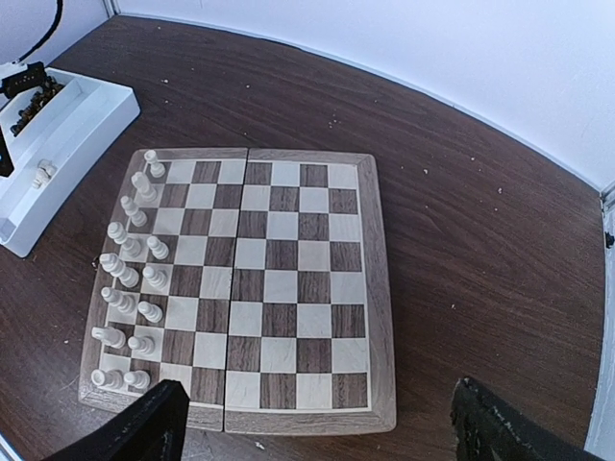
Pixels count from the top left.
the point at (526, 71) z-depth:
0.379 metres.
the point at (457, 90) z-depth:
0.470 metres.
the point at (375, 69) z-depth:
0.508 metres.
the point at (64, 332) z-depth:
0.263 metres.
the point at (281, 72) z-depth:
0.467 metres.
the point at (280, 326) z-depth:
0.269 metres.
